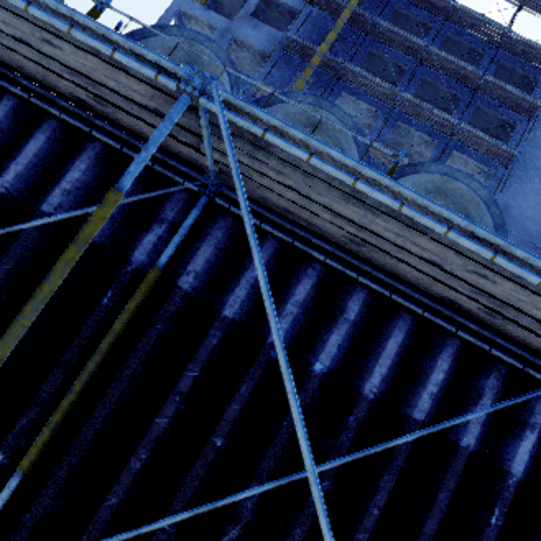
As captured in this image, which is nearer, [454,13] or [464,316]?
[464,316]

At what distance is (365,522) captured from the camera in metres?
4.35

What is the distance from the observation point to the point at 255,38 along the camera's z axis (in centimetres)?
3546

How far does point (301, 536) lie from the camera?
430 centimetres

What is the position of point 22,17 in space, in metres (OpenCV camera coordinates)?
(-1.98, -2.01, 4.51)

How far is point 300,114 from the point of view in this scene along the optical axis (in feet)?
21.5

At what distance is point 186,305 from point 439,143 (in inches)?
1251

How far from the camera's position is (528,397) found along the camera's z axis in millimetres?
4672

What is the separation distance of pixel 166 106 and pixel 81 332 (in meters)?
2.12

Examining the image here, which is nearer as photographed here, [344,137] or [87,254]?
[87,254]

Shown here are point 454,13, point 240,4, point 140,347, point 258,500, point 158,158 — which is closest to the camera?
point 258,500

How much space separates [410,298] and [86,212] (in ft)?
10.5

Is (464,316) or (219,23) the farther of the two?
(219,23)

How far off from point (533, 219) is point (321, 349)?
3158cm

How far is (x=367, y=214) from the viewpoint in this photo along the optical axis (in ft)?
13.8

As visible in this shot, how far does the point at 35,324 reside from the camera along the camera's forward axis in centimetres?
484

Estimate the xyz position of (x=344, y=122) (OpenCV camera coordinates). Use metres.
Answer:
(0.89, -1.73, 6.32)

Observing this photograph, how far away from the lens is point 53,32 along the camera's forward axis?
14.5ft

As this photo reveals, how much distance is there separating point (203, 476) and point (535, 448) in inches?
120

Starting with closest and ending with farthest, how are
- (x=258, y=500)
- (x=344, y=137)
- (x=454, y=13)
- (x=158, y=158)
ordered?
1. (x=258, y=500)
2. (x=158, y=158)
3. (x=344, y=137)
4. (x=454, y=13)

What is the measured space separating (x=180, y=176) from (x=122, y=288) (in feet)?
3.96

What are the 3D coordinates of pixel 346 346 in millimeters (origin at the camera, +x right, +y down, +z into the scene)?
(725, 726, 4918)

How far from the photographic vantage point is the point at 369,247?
4.63m
